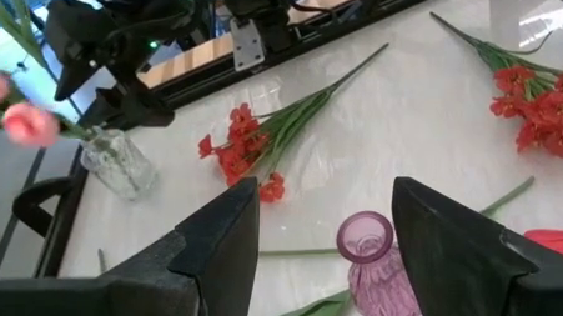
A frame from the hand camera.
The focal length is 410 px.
Along the gripper's pointing direction, the pink vase seen at (366,272) lies ahead of the fingertips by 132 millimetres.
In the wrist view, the vertical jog that puts the tool tip in line with the pink vase seen at (366,272) is 135 millimetres down.
In this image, the pink vase seen at (366,272) sits on the gripper's right.
